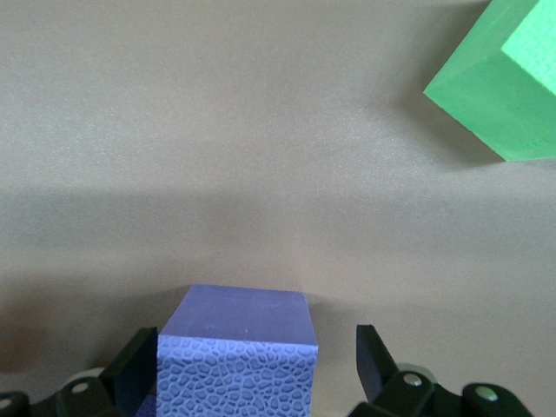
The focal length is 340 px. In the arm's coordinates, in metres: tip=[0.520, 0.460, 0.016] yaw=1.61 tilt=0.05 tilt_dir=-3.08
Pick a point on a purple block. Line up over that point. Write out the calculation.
Purple block: at (238, 347)
Going straight down, the gripper lands at: (257, 332)
Gap right in the picture ≈ -0.003 m
Gap up in the picture ≈ 0.013 m (measured parallel to the ground, though from here the point appears below the landing spot)
Picture right, in the arm's axes = (cos(yaw), sin(yaw)) = (cos(1.61), sin(1.61)) = (-0.039, 0.999)
Picture up, in the arm's axes = (-sin(yaw), cos(yaw)) = (-0.999, -0.039)
Move = gap right · picture right + gap up · picture up = -0.003 · (-0.039, 0.999) + 0.013 · (-0.999, -0.039) = (-0.013, -0.004) m
Goal = tip + move = (0.520, 0.460) + (-0.013, -0.004) = (0.507, 0.456) m
Distance to move = √((-0.013)² + (-0.004)²) = 0.014 m
Lined up before the move (within 0.02 m)? 0.014 < 0.02, so yes
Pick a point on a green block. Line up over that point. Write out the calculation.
Green block: at (495, 84)
Going straight down, the gripper lands at: (257, 332)
Gap right in the picture ≈ 0.098 m
Gap up in the picture ≈ 0.109 m
Picture right, in the arm's axes = (cos(yaw), sin(yaw)) = (cos(1.61), sin(1.61)) = (-0.039, 0.999)
Picture up, in the arm's axes = (-sin(yaw), cos(yaw)) = (-0.999, -0.039)
Move = gap right · picture right + gap up · picture up = 0.098 · (-0.039, 0.999) + 0.109 · (-0.999, -0.039) = (-0.113, 0.094) m
Goal = tip + move = (0.520, 0.460) + (-0.113, 0.094) = (0.407, 0.554) m
Distance to move = √((-0.113)² + 0.094²) = 0.147 m
Lined up before the move (within 0.02 m)? 0.147 ≥ 0.02, so no
